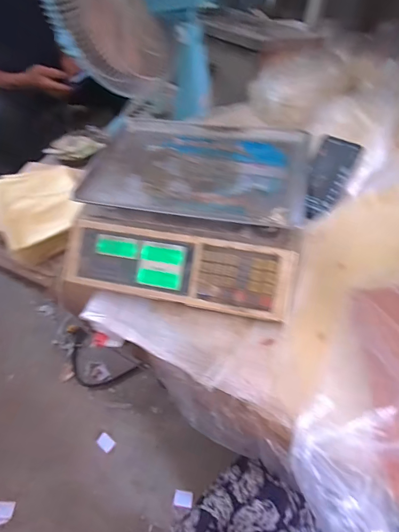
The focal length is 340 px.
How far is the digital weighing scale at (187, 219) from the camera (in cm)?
53.5
